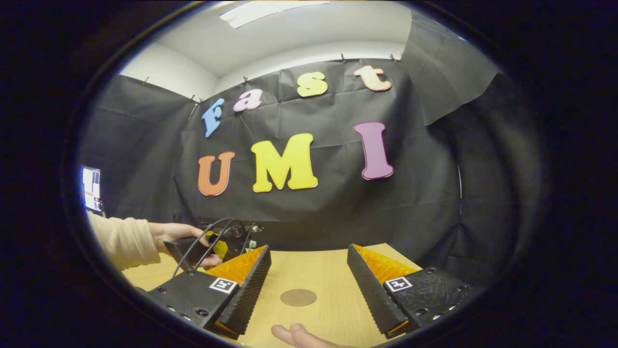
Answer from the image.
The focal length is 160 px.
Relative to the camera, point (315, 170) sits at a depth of 0.74m.
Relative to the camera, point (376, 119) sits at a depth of 0.69m.
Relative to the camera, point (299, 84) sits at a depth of 0.90m.
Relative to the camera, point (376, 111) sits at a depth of 0.70m.
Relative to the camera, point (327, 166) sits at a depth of 0.73m.
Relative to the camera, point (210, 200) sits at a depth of 0.82m.
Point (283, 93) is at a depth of 0.91m.
